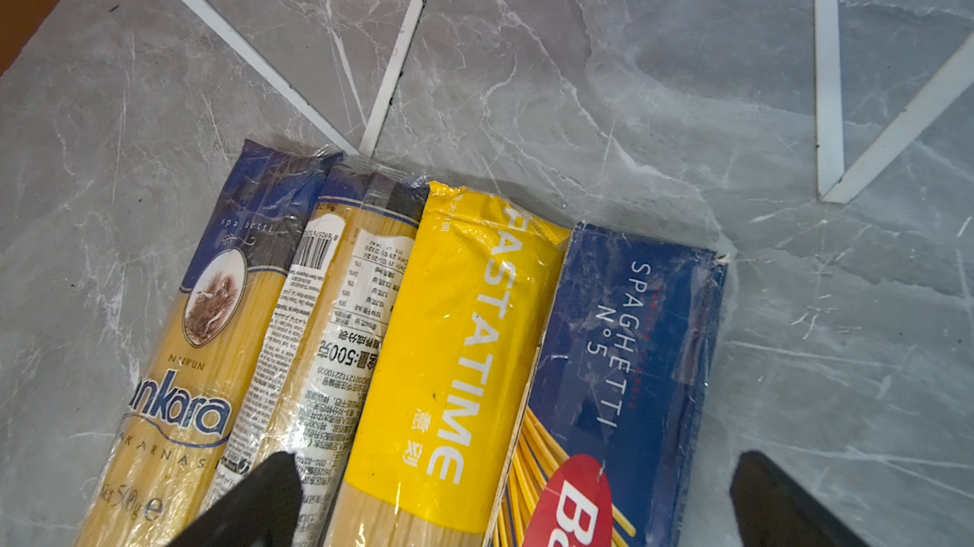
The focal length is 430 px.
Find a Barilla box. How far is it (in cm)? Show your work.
Location: (580, 546)
Opposite edges: (519, 420), (691, 457)
Size in pixels = √((691 - 519)² + (457 - 420)²) = 176 px
Physical size ≈ 7.1 cm
Depth = focal length × physical size / size in pixels = 430 × 7.1 / 176 = 17.3 cm
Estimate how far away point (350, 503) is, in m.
0.195
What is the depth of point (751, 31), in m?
0.263
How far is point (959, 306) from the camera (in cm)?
19.1
